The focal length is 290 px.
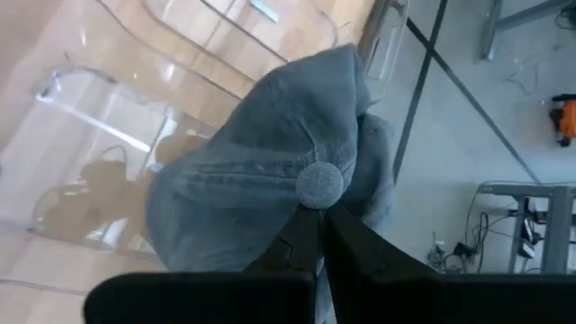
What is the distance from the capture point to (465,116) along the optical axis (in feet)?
7.37

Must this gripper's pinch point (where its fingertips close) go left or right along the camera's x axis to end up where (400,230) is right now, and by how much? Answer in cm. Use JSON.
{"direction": "right", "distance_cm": 66.9}

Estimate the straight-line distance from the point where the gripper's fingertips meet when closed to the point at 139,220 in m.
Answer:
0.23

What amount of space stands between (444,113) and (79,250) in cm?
228.9

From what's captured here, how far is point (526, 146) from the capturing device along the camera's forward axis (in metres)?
2.88

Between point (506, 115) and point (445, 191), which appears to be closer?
point (445, 191)

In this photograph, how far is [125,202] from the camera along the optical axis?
26.6 cm

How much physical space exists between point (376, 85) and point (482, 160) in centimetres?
255.7

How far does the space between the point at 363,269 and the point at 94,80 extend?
0.29 metres

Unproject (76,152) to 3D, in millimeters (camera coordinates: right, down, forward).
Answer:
(-182, -10, 247)

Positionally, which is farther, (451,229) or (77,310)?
(451,229)

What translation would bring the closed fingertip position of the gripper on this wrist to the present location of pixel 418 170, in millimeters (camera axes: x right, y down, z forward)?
(838, 24, 1789)

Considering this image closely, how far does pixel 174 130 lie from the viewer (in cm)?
29.1

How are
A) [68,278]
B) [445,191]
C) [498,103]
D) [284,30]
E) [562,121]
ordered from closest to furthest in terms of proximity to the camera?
1. [68,278]
2. [284,30]
3. [445,191]
4. [498,103]
5. [562,121]

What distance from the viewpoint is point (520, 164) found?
2786mm

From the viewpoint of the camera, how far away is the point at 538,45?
121.64 inches

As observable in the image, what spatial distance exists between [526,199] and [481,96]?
88.3 cm

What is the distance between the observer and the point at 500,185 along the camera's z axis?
231.8cm

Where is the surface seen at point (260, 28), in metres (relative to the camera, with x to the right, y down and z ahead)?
(-0.034, -0.163, 0.348)

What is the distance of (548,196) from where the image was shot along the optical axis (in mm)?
2046

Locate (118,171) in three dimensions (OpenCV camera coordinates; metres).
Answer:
(-0.155, 0.007, 0.263)

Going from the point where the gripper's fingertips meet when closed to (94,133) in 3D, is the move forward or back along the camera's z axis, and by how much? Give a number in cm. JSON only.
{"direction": "forward", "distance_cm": 14.5}

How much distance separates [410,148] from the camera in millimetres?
1856

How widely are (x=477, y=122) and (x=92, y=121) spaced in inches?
107.05

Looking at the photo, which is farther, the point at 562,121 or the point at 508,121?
the point at 562,121

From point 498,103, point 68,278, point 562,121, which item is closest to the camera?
point 68,278

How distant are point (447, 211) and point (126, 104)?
88.88 inches
